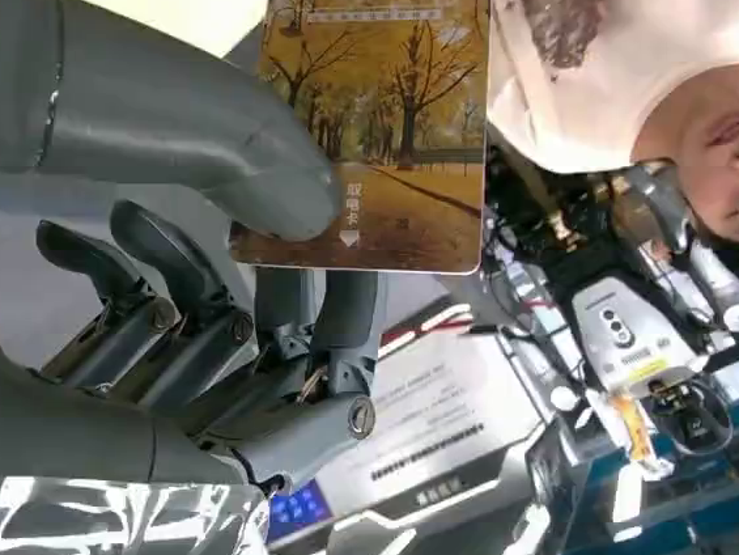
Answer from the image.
What depth would a depth sensor at the camera report for the spot at (693, 364)?
Looks like 1.69 meters.
How much more remote from the camera is the spot at (560, 501) than the spot at (612, 139)?
About 3.47 meters further away.
The spot at (568, 229) is how far from the camera?
Roughly 1.81 meters from the viewpoint.
Please report the distance between the lens and the spot at (546, 494).
It's roughly 4.17 meters from the lens.
Please report the distance between the lens and the spot at (17, 200).
Somewhere near 1.72 meters.
